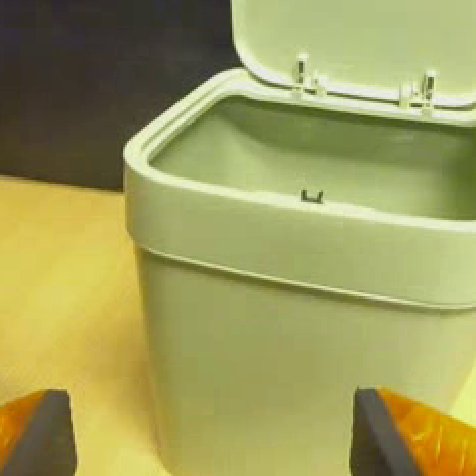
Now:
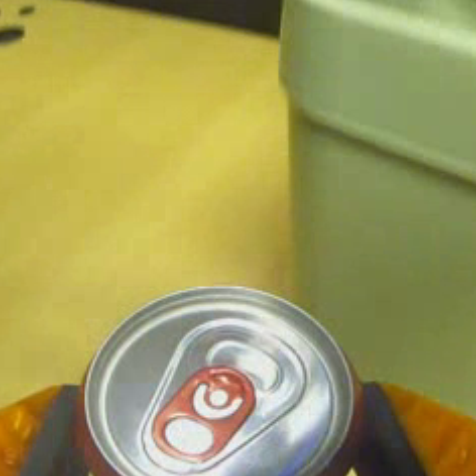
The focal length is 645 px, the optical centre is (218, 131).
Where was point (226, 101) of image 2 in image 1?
[66, 249]
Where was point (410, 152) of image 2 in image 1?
[228, 270]
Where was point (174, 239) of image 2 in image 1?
[42, 367]
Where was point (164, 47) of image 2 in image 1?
out of view
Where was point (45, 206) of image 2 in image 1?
out of view
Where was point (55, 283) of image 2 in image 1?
out of view
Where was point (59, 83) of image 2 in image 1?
out of view
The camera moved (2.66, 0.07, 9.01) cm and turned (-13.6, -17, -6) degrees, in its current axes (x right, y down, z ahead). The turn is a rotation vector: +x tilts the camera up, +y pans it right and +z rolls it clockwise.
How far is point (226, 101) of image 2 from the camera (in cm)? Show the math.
Match in image 1: (66, 249)
Lens distortion: too large to triangulate
Estimated depth ≈ 64.6 cm
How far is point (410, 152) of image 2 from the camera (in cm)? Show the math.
Match in image 1: (228, 270)
Lens distortion: too large to triangulate
Estimated depth ≈ 19.4 cm
